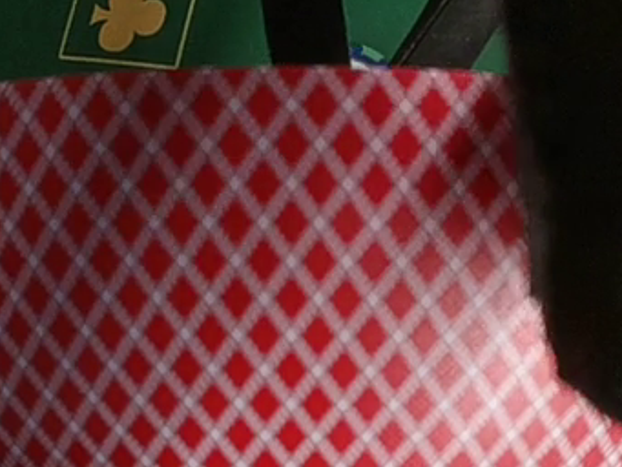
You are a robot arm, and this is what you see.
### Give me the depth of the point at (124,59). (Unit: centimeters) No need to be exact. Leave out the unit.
24

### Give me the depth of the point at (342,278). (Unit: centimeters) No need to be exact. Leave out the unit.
4

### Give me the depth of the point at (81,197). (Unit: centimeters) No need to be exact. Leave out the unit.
4

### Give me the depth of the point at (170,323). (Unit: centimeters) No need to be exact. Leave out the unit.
4

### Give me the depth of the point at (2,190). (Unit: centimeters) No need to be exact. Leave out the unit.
4

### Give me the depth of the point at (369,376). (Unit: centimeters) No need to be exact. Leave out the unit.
4

